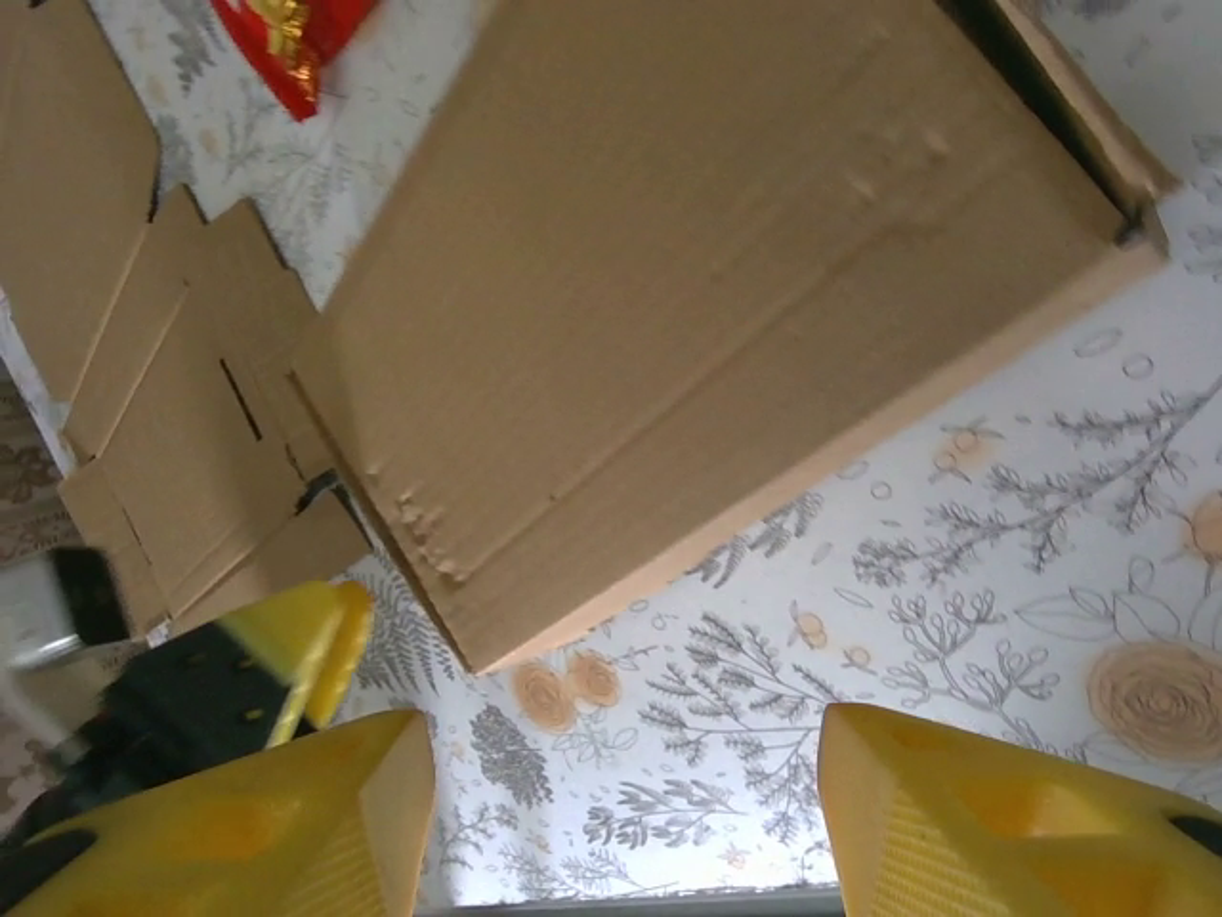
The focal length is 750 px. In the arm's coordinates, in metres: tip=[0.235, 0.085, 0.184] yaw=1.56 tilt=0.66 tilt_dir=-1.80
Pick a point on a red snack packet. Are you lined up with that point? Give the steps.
Red snack packet: at (287, 39)
Spot straight below the gripper: (964, 434)
Error right in the image ≈ -0.282 m
Error up in the image ≈ 0.142 m
Image right, in the arm's axes = (cos(yaw), sin(yaw)) = (cos(1.56), sin(1.56)) = (0.011, 1.000)
Image up, in the arm's axes = (-sin(yaw), cos(yaw)) = (-1.000, 0.011)
Move = error right * image right + error up * image up = -0.282 * (0.011, 1.000) + 0.142 * (-1.000, 0.011) = (-0.145, -0.280) m
Target = tip + move = (0.235, 0.085) + (-0.145, -0.280) = (0.090, -0.195) m
Distance to move = sqrt((-0.145)^2 + (-0.280)^2) = 0.315 m
Lined up (within 0.02 m)? 0.315 >= 0.02, so no
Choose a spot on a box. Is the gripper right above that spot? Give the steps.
Box: at (690, 247)
Spot straight below the gripper: (964, 434)
Error right in the image ≈ -0.063 m
Error up in the image ≈ 0.056 m
Image right, in the arm's axes = (cos(yaw), sin(yaw)) = (cos(1.56), sin(1.56)) = (0.011, 1.000)
Image up, in the arm's axes = (-sin(yaw), cos(yaw)) = (-1.000, 0.011)
Move = error right * image right + error up * image up = -0.063 * (0.011, 1.000) + 0.056 * (-1.000, 0.011) = (-0.057, -0.062) m
Target = tip + move = (0.235, 0.085) + (-0.057, -0.062) = (0.178, 0.023) m
Distance to move = sqrt((-0.057)^2 + (-0.062)^2) = 0.084 m
Lined up (within 0.02 m)? 0.084 >= 0.02, so no
